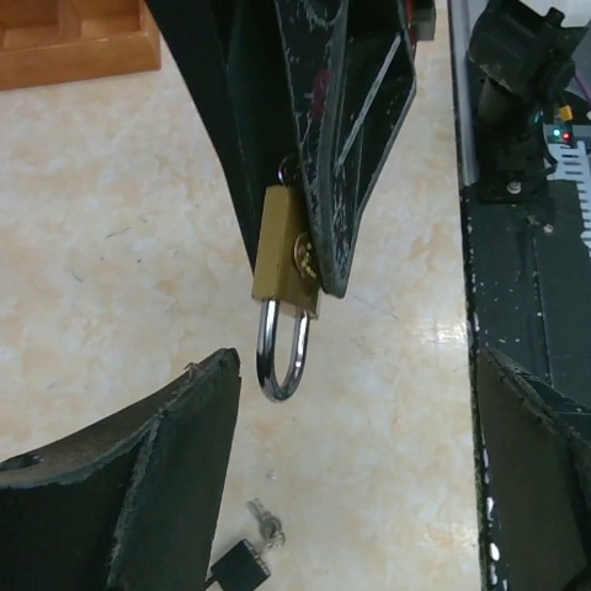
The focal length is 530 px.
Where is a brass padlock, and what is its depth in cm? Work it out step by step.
Position in the image: (285, 264)
Edges: (279, 401), (291, 187)
Span in pixels = sqrt((291 - 279)**2 + (401 - 187)**2) = 214 px
Real span ~ 6.0 cm
Distance = focal length * real span / span in pixels = 530 * 6.0 / 214 = 14.9 cm
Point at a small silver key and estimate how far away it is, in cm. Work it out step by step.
Position in the image: (270, 526)
Edges: (258, 498), (278, 547)
Span in pixels = sqrt((278 - 258)**2 + (547 - 498)**2) = 53 px
Real span ~ 4.0 cm
Distance = focal length * real span / span in pixels = 530 * 4.0 / 53 = 40.0 cm
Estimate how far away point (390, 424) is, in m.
0.446
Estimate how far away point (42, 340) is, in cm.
46.8
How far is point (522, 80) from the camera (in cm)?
43.5
